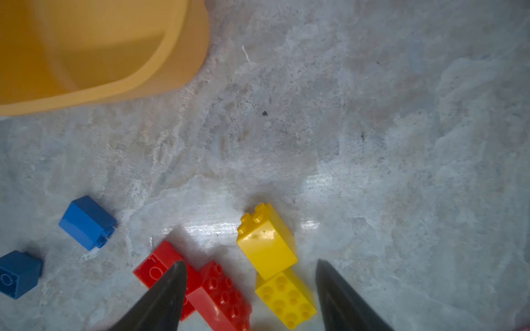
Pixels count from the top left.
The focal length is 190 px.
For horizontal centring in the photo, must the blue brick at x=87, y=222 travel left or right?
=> right
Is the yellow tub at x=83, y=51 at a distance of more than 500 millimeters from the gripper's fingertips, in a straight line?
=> no
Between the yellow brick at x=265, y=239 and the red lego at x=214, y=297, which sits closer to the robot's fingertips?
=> yellow brick
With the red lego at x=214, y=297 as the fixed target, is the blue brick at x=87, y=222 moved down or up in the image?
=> down
